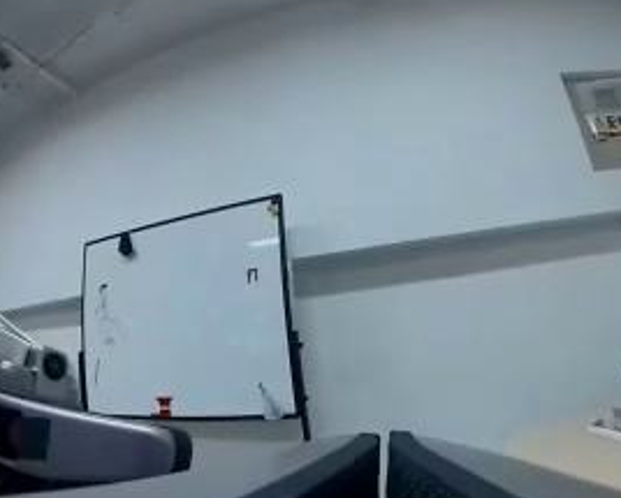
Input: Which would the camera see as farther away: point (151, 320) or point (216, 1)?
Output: point (216, 1)
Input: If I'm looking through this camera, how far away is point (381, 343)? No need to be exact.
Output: about 1.5m
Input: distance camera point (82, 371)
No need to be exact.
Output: about 1.7m
